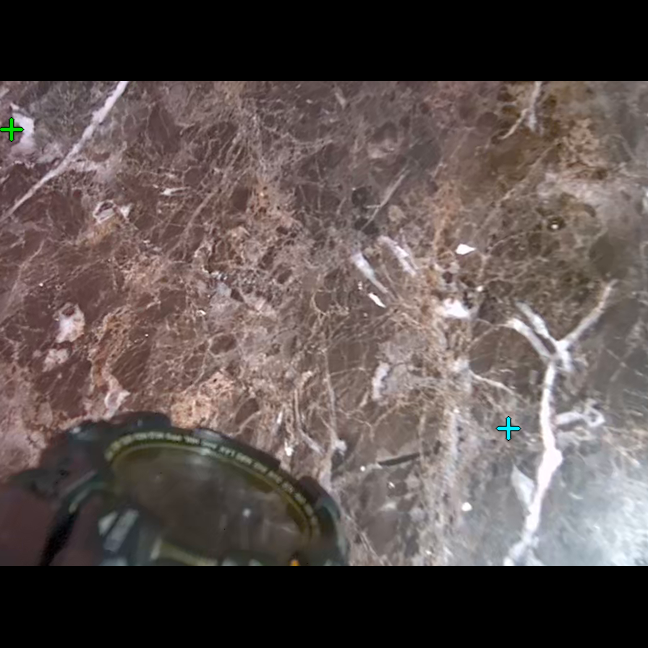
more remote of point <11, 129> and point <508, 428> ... Point <11, 129>
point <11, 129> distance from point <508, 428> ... 10.7 inches
